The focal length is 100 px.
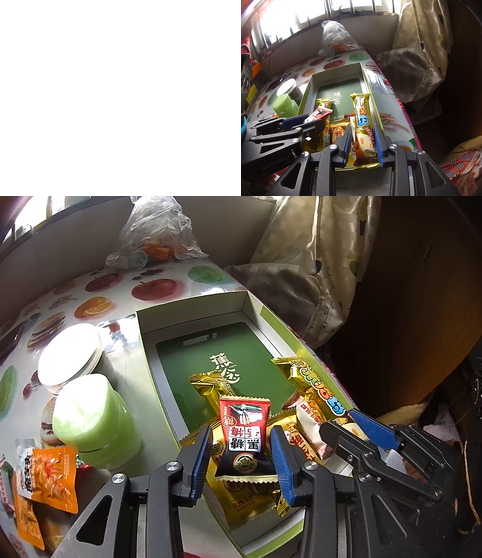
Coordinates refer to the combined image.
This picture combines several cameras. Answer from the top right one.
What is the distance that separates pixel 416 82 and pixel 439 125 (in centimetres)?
45.9

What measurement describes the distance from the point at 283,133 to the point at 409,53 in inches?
22.22

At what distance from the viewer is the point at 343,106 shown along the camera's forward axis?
0.195m

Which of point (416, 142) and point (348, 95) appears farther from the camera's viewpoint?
point (348, 95)

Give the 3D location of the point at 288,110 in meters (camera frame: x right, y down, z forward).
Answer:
(-0.157, 0.023, 0.159)

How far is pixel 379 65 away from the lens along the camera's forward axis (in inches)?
22.55

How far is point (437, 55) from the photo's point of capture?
12.73 inches

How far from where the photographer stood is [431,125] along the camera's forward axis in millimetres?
563

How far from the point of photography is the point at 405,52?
0.436 m

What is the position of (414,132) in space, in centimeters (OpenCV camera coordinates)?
(9.3, 5.9, 14.0)

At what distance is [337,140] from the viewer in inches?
3.53

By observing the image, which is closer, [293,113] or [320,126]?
[320,126]

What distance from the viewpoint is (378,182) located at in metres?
0.091

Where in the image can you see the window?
(300, 18)

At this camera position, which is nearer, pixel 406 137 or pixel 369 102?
pixel 406 137

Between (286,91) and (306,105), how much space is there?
0.224 ft

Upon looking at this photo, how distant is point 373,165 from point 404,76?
48.7 centimetres

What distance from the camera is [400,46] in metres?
0.510
